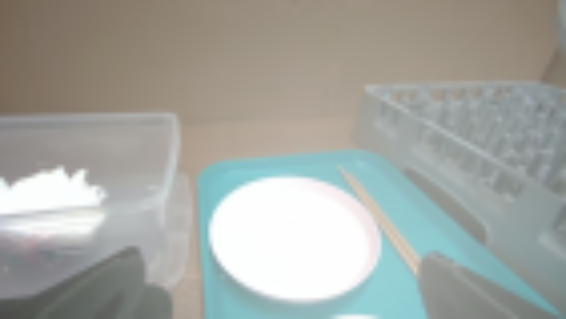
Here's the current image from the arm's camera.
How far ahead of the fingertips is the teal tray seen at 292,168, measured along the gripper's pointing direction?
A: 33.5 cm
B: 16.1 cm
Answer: A
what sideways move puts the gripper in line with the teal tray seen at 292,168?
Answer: right: 1.3 cm
